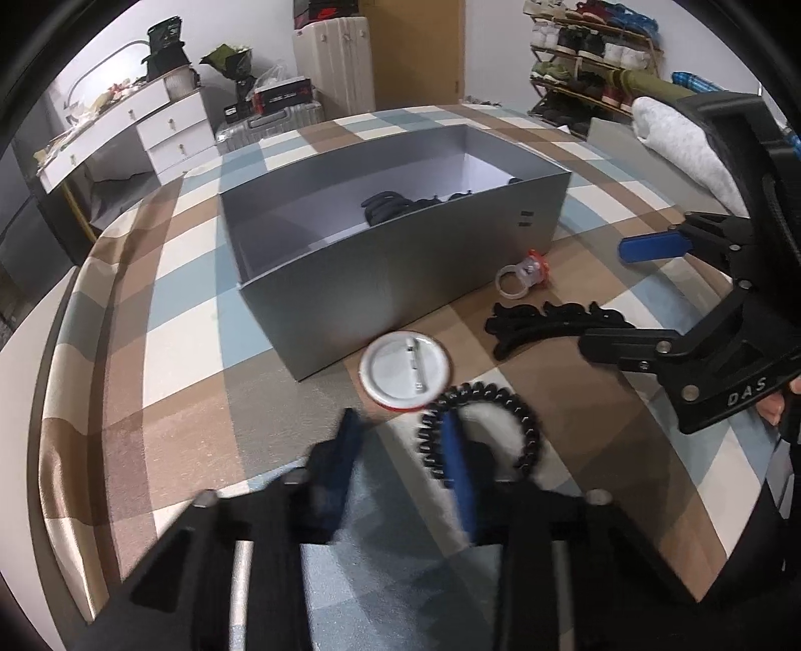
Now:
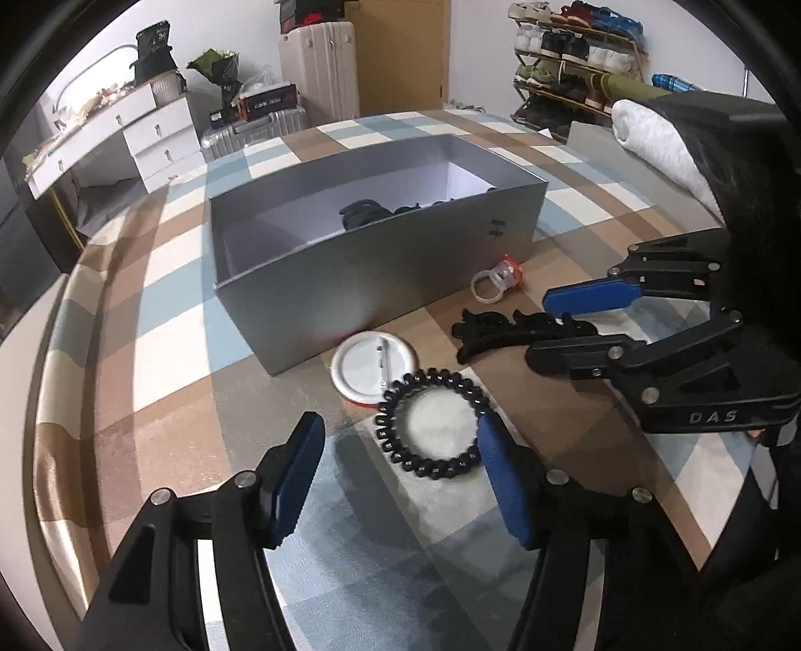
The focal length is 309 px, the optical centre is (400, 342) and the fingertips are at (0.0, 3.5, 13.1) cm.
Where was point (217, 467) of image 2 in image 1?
[228, 468]
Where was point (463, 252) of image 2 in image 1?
[490, 246]
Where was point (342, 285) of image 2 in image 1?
[368, 283]
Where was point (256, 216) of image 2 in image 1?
[273, 210]
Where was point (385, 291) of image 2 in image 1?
[411, 289]
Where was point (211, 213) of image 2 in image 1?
[226, 206]
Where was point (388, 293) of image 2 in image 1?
[414, 291]
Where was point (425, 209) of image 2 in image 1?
[450, 201]
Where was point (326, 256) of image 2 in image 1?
[351, 250]
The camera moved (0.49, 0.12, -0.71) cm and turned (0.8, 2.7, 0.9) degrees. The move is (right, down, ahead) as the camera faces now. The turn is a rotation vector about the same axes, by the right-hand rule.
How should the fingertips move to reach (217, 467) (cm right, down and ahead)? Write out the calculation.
In image 1: (228, 468)
Lens distortion: too large to triangulate
Depth by eye: about 11.9 cm
Right of the camera: about -8.7 cm
Down from the camera: about 6.0 cm
From the fingertips = (right, down, depth) - fingertips = (-8.7, 6.0, 11.9) - (0.0, 3.5, 13.1) = (-8.7, 2.5, -1.2) cm
Between the fingers? no
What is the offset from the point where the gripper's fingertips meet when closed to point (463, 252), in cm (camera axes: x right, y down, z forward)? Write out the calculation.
In image 1: (490, 246)
Lens distortion: too large to triangulate
Depth by eye: about 15.7 cm
Right of the camera: about 3.4 cm
Down from the camera: about -4.8 cm
From the fingertips = (right, down, depth) - fingertips = (3.4, -4.8, 15.7) - (0.0, 3.5, 13.1) = (3.4, -8.3, 2.6) cm
Between the fingers? no
